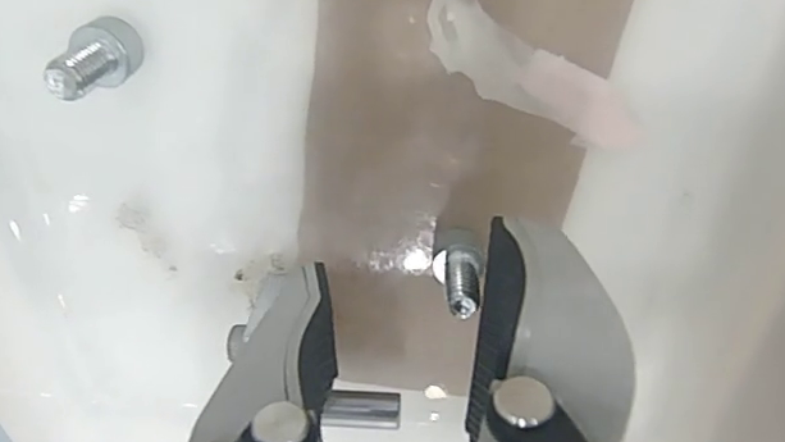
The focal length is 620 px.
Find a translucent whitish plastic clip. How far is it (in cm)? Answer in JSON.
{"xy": [524, 71], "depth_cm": 12.3}
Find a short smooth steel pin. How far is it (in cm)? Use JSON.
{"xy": [364, 406], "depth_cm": 16.5}
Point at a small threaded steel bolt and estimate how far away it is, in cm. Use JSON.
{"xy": [457, 277], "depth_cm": 14.0}
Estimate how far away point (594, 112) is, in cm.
12.8
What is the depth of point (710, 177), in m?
0.135
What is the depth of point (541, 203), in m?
0.141
